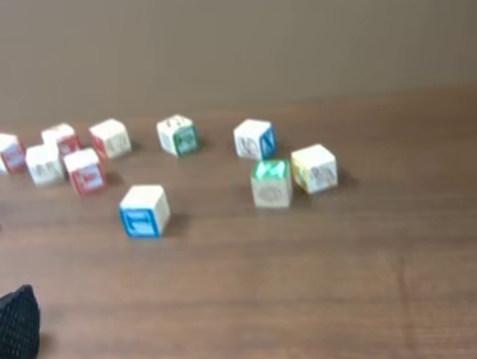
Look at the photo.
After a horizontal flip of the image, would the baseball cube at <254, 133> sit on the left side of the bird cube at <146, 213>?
yes
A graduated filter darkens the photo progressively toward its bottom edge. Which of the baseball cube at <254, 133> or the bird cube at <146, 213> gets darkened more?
the bird cube
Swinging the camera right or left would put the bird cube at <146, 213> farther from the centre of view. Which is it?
right
